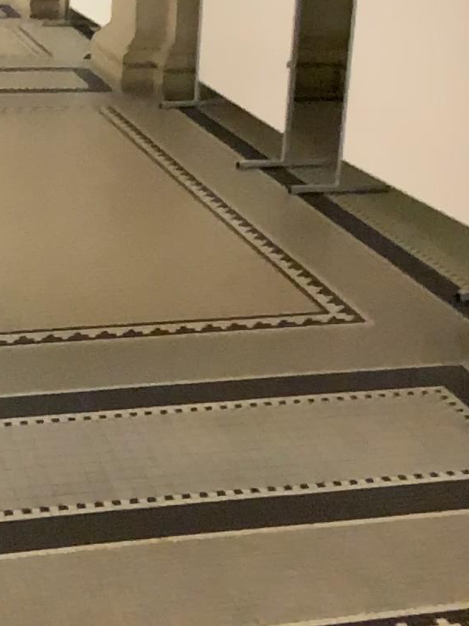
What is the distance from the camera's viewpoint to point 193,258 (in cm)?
433

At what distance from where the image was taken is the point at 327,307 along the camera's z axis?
3.98m

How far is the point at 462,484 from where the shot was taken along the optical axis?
3055mm

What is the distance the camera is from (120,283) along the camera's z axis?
4075 millimetres

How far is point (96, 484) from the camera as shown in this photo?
293 cm

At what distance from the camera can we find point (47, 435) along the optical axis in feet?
10.3

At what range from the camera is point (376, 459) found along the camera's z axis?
10.3ft

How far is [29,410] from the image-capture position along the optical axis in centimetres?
325
